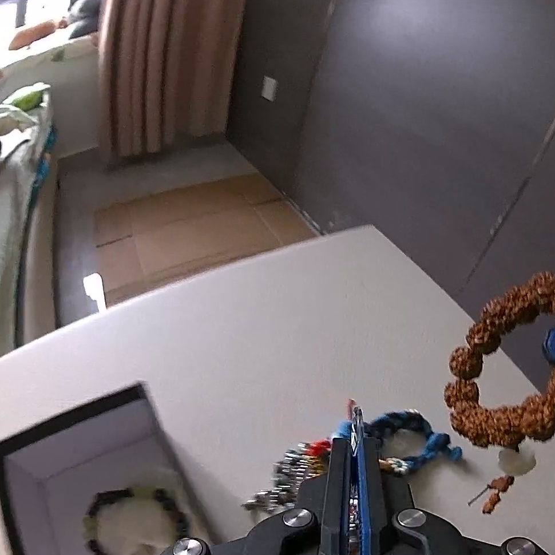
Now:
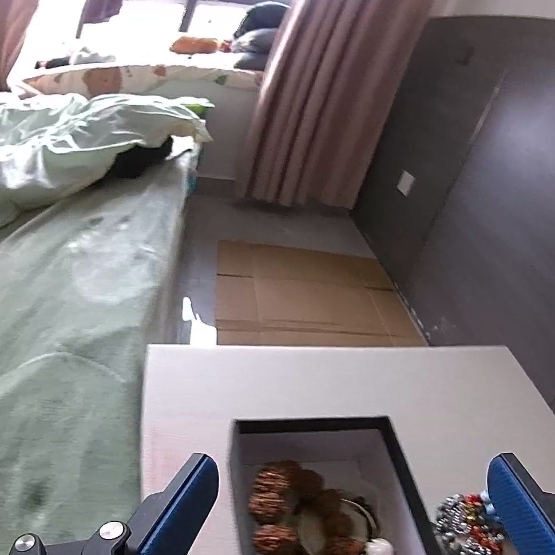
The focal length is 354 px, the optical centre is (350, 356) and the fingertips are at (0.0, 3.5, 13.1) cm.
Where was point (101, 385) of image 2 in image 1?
out of view
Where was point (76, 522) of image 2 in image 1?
out of view
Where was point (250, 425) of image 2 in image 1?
[5, 445]
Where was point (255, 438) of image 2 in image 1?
[22, 454]
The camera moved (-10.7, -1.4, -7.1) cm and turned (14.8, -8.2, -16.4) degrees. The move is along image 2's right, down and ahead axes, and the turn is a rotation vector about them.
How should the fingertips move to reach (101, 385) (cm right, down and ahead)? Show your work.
Same point in image 1: out of view, so can't triangulate
Depth ≈ 22.6 cm
Right of the camera ≈ -19.5 cm
Down from the camera ≈ 2.2 cm
Offset = (right, down, depth) - fingertips = (-19.5, 2.2, 22.6) - (0.0, 3.5, 13.1) = (-19.5, -1.3, 9.5) cm
Between the fingers? no
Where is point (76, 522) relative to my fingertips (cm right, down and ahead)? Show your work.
Same point in image 1: out of view, so can't triangulate
Depth ≈ 15.0 cm
Right of the camera ≈ -16.8 cm
Down from the camera ≈ 10.2 cm
Offset = (right, down, depth) - fingertips = (-16.8, 10.2, 15.0) - (0.0, 3.5, 13.1) = (-16.8, 6.7, 1.9) cm
Between the fingers? no
